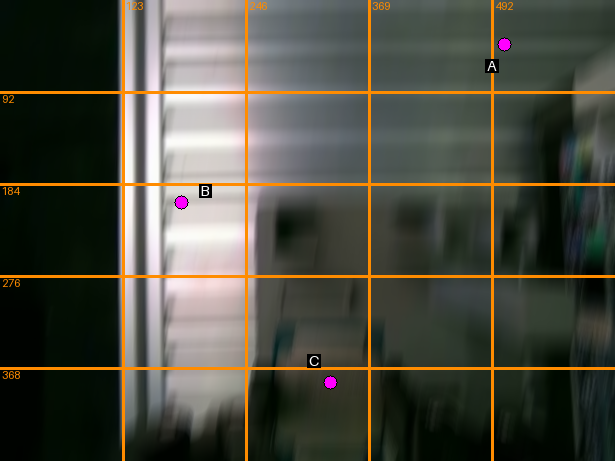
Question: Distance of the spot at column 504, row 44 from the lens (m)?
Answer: The distance between the camera and the spot at column 504, row 44 comes out to 0.330 metres.

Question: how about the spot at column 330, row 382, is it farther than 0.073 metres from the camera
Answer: yes

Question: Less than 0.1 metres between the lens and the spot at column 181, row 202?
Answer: no

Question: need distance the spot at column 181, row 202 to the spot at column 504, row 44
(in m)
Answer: Going straight from the spot at column 181, row 202 to the spot at column 504, row 44 covers 0.312 metres.

